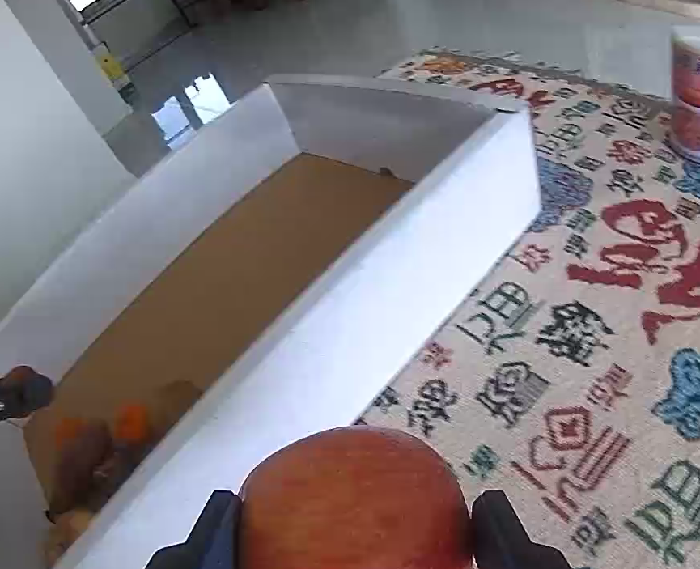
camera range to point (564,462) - 9.8in.
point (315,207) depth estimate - 19.2in.
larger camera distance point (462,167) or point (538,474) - Point (462,167).
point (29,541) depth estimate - 11.2in.
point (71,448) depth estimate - 13.6in.
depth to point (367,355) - 11.9in.
